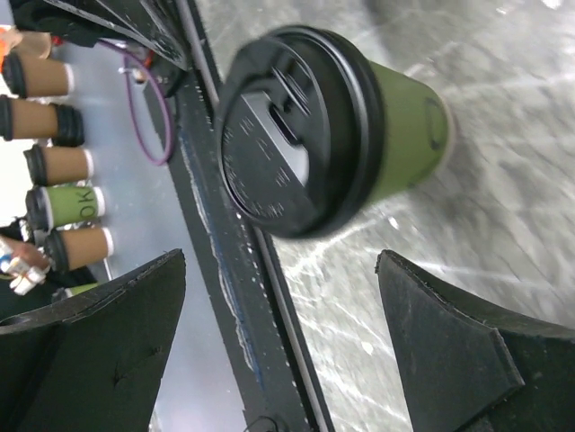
For a two-finger grasp, how wide is the coffee @ (55, 166)? Use inches.
Answer: About 2.9 inches.
Give the 3D distance separating the lid @ (290, 121) and the cup @ (326, 132). Use inches.
Answer: About 0.7 inches.
What's farther from the viewpoint: the lid @ (290, 121) or the coffee @ (55, 166)?
Answer: The coffee.
